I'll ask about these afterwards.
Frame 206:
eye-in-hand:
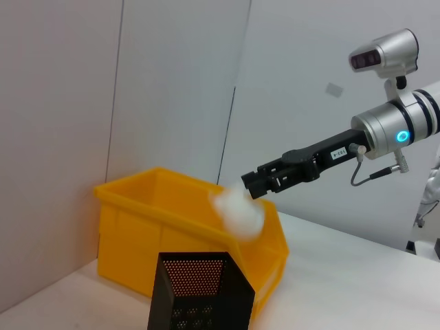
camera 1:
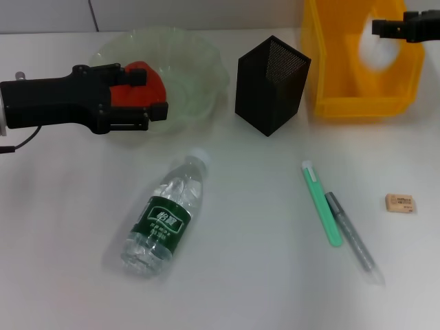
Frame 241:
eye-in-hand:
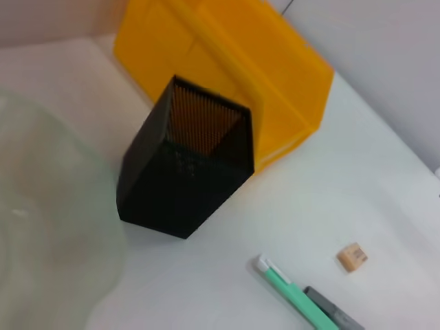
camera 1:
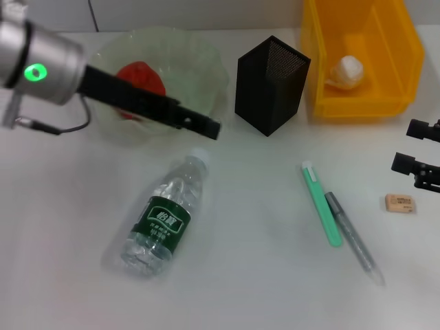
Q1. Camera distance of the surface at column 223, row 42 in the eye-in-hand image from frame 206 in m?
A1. 0.78 m.

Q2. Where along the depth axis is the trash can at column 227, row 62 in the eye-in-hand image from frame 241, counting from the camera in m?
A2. 0.37 m.

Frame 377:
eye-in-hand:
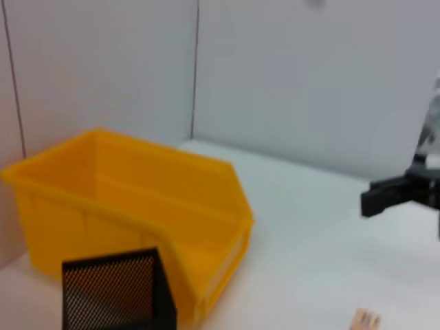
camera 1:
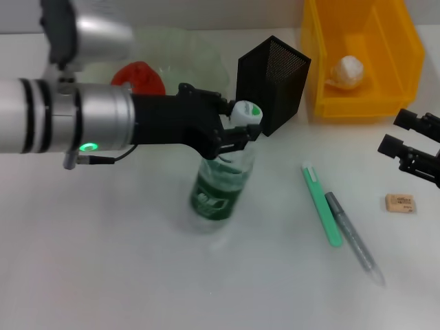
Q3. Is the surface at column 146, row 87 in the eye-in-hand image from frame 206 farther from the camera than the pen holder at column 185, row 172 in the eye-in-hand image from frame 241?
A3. Yep.

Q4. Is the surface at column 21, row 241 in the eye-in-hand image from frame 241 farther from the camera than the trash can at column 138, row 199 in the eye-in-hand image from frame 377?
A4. Nope.

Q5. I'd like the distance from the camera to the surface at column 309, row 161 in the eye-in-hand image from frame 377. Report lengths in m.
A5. 0.77 m.

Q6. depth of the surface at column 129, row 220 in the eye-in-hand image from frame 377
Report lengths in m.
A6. 0.35 m.

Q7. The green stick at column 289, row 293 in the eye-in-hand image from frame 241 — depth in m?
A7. 0.40 m.

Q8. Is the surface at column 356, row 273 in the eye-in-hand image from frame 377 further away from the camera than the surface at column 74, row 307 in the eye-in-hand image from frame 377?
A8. Yep.

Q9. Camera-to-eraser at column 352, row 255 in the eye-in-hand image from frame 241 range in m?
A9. 0.48 m.

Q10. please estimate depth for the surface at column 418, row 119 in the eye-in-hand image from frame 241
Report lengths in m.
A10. 0.74 m.

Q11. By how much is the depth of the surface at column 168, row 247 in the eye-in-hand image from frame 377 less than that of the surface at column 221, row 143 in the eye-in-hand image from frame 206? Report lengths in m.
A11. 0.57 m.

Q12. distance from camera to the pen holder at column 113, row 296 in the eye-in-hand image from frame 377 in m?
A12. 0.34 m.

